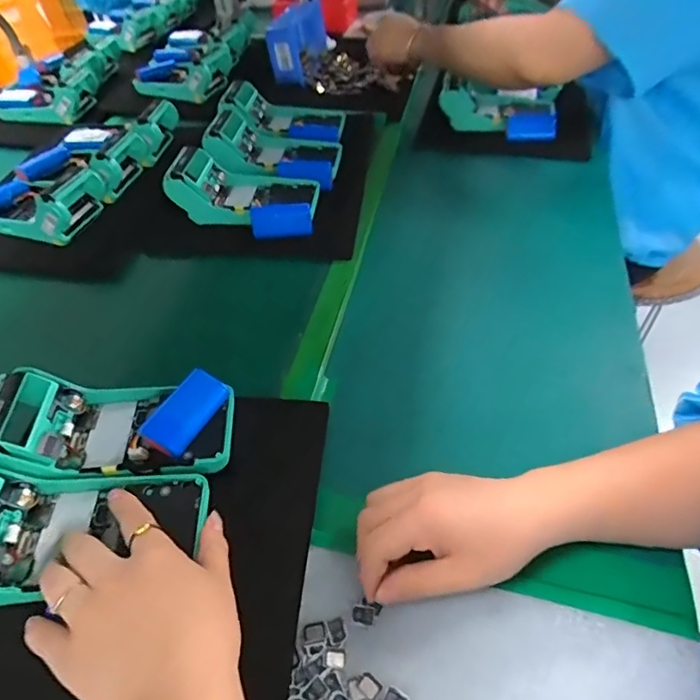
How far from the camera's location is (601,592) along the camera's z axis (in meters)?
0.334

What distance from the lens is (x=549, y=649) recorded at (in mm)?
307

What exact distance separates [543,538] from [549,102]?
72.2cm

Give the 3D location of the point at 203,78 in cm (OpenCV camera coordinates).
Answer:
(-23.5, -43.5, 79.6)

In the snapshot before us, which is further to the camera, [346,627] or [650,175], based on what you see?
[650,175]

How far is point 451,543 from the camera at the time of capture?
11.97 inches

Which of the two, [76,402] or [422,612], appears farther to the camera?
[76,402]

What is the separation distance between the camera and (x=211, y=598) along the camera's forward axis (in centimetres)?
28.2

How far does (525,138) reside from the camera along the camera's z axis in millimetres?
723

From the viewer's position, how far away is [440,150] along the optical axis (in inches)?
30.77

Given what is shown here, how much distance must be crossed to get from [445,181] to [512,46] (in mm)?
187

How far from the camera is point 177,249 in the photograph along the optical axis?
588mm

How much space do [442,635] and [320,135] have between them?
0.613 meters

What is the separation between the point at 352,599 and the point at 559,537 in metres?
0.142

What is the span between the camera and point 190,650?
0.837 feet

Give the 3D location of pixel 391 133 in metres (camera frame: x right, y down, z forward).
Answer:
(0.064, -0.333, 0.766)

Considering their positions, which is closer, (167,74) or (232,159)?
(232,159)

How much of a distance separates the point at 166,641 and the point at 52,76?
1012 mm

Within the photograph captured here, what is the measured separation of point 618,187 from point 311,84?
0.513 meters

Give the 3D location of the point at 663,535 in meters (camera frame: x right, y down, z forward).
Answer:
(0.207, 0.122, 0.328)

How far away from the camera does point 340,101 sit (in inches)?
33.54

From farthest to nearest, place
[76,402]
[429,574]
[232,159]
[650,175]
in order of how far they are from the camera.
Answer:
[650,175]
[232,159]
[76,402]
[429,574]

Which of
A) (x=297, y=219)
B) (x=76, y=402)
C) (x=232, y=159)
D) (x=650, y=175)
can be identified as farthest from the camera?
(x=650, y=175)
